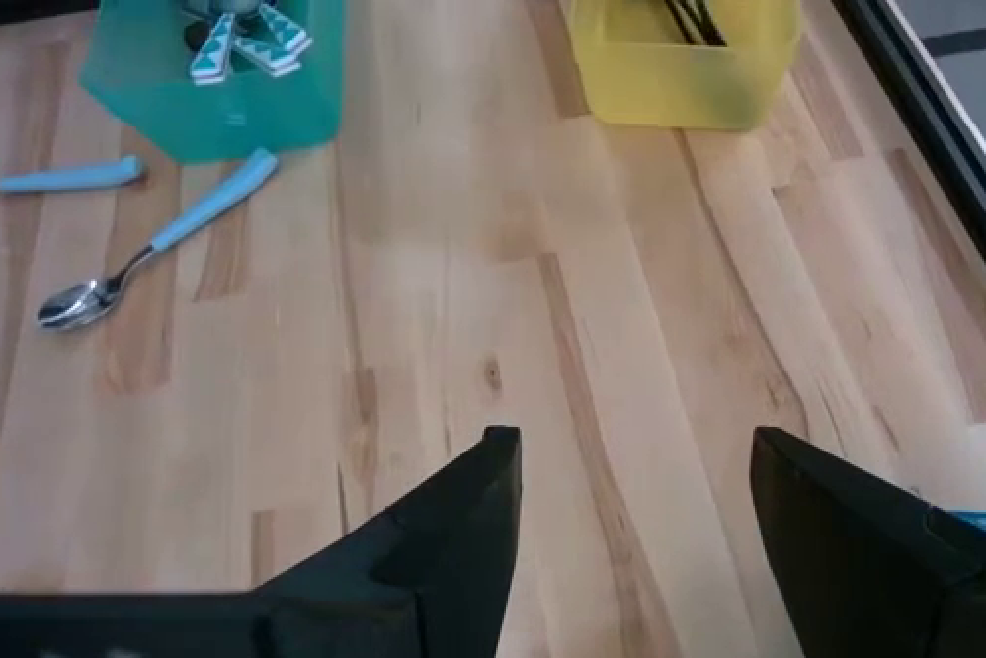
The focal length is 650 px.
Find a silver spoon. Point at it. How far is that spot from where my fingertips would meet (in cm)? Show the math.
Where the fingertips would meet: at (653, 460), depth ≈ 10.9 cm
Silver spoon: at (83, 303), depth ≈ 35.4 cm
Forward = object depth − fingertip depth = 35.4 − 10.9 = 24.5 cm
Right of the fingertips ≈ -29.3 cm
Down from the fingertips ≈ -4.5 cm
Total distance = √(forward² + right² + down²) = √(24.5² + (-29.3)² + (-4.5)²) = 38.5 cm
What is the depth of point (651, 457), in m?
0.314
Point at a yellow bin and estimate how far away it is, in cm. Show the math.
Position in the image: (662, 82)
Opposite edges: (577, 65), (789, 65)
Size in pixels = 789 − 577 = 212 px
True size ≈ 11.8 cm
Depth = focal length × true size / size in pixels = 650 × 11.8 / 212 = 36.2 cm
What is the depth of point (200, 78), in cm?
32.8
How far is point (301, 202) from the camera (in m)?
0.391
